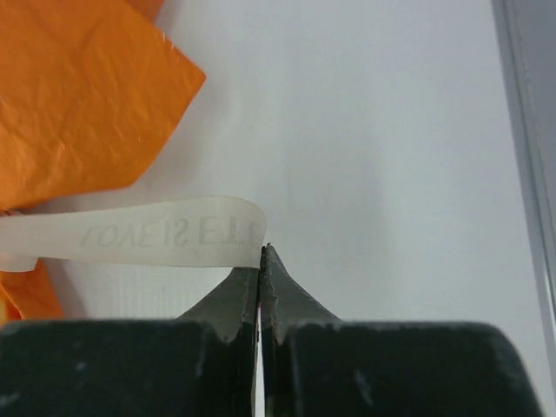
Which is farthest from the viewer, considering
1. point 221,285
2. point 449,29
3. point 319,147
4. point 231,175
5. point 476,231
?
point 449,29

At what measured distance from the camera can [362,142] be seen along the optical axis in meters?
0.314

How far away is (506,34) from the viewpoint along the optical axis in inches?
15.70

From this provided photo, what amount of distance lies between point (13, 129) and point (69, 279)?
108mm

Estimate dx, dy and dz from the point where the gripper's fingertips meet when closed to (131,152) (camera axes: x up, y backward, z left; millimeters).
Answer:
(47, -48, 70)

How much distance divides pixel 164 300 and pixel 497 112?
33.9 centimetres

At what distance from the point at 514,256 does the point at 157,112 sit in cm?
31.9

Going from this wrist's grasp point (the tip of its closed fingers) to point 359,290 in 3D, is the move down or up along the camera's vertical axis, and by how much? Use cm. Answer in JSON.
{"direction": "down", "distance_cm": 4.6}

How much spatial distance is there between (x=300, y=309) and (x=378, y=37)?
0.321 metres

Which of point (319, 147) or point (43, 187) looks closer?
point (43, 187)

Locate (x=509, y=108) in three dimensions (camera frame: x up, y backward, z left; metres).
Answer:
(0.096, -0.368, -0.222)

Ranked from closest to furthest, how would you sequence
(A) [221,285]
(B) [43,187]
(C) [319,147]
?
(A) [221,285] → (B) [43,187] → (C) [319,147]

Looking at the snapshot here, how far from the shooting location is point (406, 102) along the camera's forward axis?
1.095ft

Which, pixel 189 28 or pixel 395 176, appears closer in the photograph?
pixel 189 28

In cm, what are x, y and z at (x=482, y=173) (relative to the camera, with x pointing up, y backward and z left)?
(3.2, -34.3, -18.3)

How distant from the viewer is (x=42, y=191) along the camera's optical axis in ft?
0.585

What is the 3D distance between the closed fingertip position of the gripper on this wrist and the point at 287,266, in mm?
132

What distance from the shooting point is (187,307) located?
25.4 centimetres

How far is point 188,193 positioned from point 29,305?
0.118 m

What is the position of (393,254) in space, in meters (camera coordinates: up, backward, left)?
(-0.037, -0.304, -0.093)

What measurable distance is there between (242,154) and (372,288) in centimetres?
14.4

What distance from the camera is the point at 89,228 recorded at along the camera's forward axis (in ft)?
0.455

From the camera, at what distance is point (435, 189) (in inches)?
12.84

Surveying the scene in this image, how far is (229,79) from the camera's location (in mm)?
291

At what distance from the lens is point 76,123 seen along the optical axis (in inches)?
7.15

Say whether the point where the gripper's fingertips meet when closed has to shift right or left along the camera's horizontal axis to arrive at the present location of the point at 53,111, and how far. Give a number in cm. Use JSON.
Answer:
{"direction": "left", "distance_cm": 10.1}

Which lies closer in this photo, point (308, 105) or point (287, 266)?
point (287, 266)
